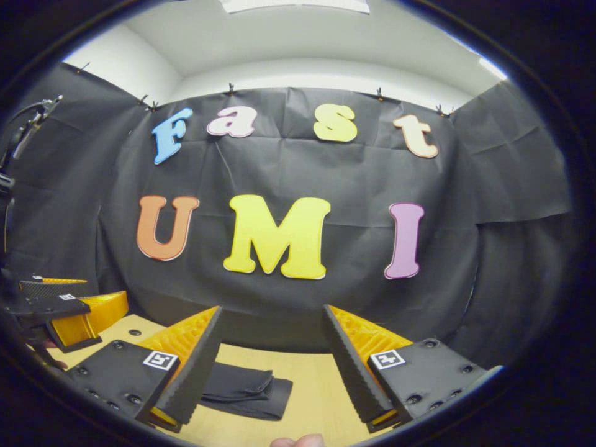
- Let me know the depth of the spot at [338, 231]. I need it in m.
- Approx. 0.665 metres.
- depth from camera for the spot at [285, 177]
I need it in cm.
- Approx. 71.2 centimetres.
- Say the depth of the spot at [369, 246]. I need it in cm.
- Approx. 65.0 centimetres.
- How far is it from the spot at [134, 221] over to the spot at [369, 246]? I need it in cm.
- Approx. 97.9 centimetres.
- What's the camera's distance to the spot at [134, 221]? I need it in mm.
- Approx. 668 millimetres.
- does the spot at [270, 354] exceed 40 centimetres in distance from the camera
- Yes.
